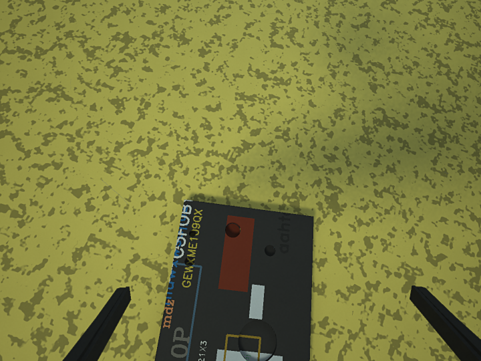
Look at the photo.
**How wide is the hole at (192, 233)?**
0.5 cm

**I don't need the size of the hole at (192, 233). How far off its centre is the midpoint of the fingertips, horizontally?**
5.1 cm

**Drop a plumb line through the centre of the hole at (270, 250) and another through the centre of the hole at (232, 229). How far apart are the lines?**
2.9 cm

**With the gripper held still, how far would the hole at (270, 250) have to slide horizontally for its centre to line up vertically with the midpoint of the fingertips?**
2.9 cm

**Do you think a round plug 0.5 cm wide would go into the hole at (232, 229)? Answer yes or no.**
yes

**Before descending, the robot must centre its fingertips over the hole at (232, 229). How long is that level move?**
3.9 cm

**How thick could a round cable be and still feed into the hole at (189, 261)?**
0.6 cm

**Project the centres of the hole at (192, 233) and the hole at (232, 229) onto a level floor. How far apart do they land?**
2.8 cm

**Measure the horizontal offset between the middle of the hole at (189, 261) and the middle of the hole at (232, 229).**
3.6 cm

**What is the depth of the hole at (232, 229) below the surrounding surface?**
0.6 cm

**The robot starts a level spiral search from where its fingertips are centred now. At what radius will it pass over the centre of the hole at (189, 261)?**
4.1 cm

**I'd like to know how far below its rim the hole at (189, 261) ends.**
0.4 cm

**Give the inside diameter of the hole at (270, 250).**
0.8 cm

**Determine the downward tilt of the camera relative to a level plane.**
70 deg

